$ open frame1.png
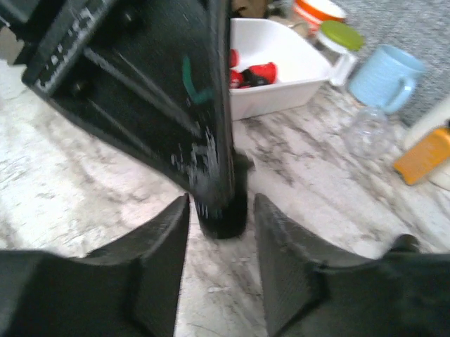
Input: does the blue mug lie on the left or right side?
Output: right
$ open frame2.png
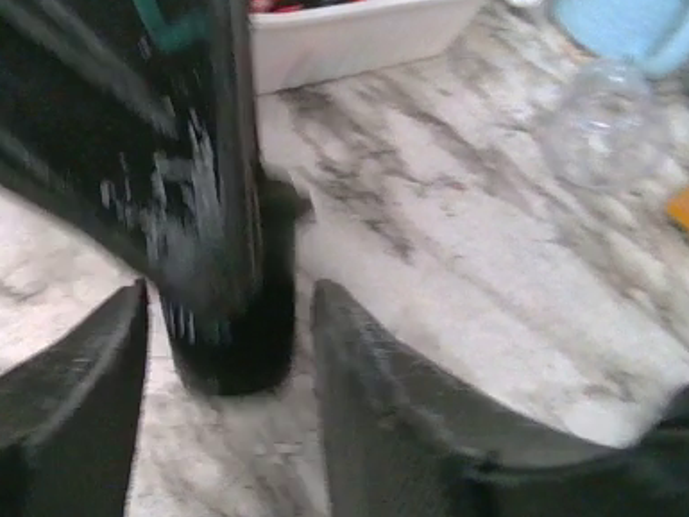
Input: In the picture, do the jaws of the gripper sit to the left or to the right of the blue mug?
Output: left
